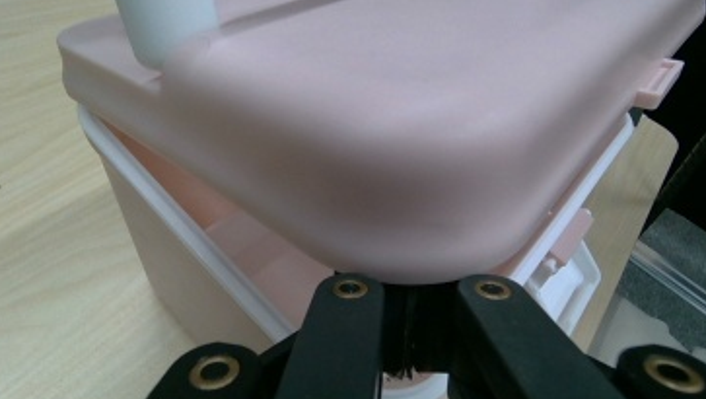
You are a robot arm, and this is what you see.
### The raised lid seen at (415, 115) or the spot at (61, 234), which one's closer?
raised lid seen at (415, 115)

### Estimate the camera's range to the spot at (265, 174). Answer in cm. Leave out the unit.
9

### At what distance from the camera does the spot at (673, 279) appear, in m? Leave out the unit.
1.31

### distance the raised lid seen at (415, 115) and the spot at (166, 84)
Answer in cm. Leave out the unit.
6

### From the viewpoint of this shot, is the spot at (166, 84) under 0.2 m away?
yes

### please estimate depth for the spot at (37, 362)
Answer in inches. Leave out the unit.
8

